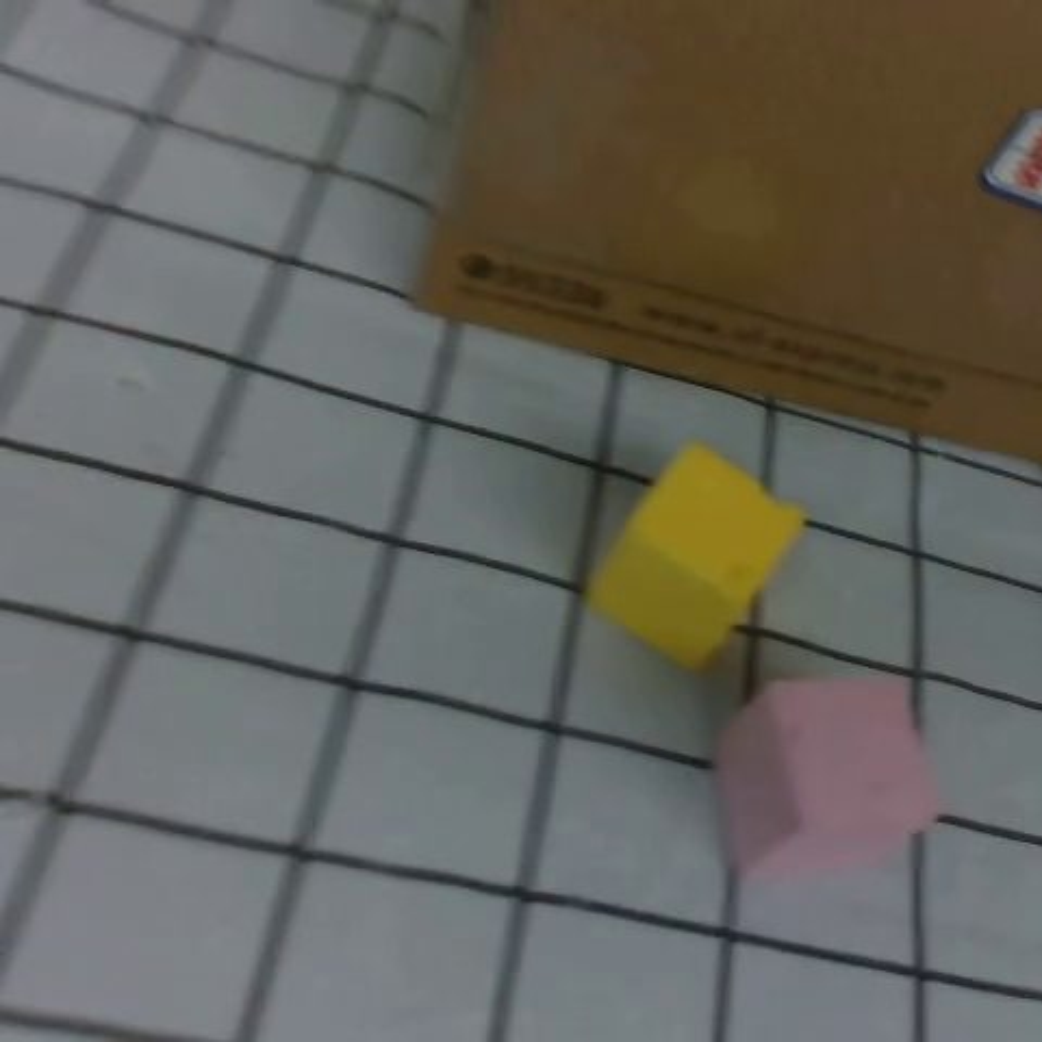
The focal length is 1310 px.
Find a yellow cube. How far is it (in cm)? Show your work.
Pixel: (695, 554)
Edge pixels: (641, 637), (747, 474)
Size in the image = sqrt((747 - 641)^2 + (637 - 474)^2) = 194 px
True size ≈ 5.0 cm
Depth = focal length * true size / size in the image = 1310 * 5.0 / 194 = 33.8 cm
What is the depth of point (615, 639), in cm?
33.7
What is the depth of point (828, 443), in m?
0.40
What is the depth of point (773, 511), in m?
0.33
